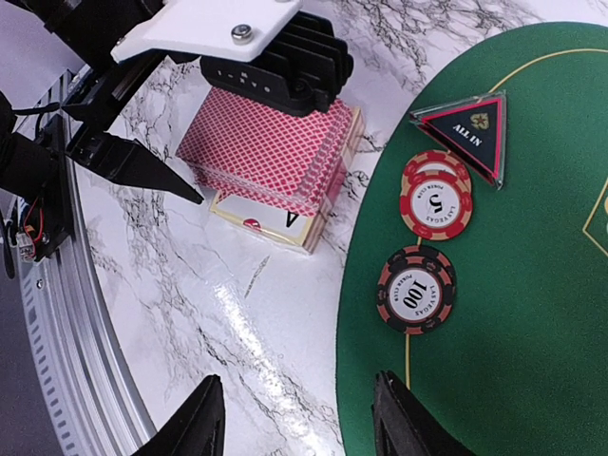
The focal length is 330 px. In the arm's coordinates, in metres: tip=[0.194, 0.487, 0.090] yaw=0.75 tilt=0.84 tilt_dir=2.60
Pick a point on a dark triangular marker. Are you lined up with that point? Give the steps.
Dark triangular marker: pixel (469, 127)
Going straight down, the gripper lands at: (340, 368)
Gap right in the image ~ 0.090 m
Gap up in the image ~ 0.130 m
Image right, in the arm's axes = (cos(yaw), sin(yaw)) = (cos(0.75), sin(0.75)) = (0.732, 0.682)
Image up, in the arm's axes = (-sin(yaw), cos(yaw)) = (-0.682, 0.732)
Move = gap right * image right + gap up * image up = 0.090 * (0.732, 0.682) + 0.130 * (-0.682, 0.732) = (-0.023, 0.157) m
Goal = tip + move = (0.194, 0.487) + (-0.023, 0.157) = (0.171, 0.644) m
Length of the move = sqrt((-0.023)**2 + 0.157**2) = 0.159 m
Lined up (within 0.02 m)? 0.159 >= 0.02, so no
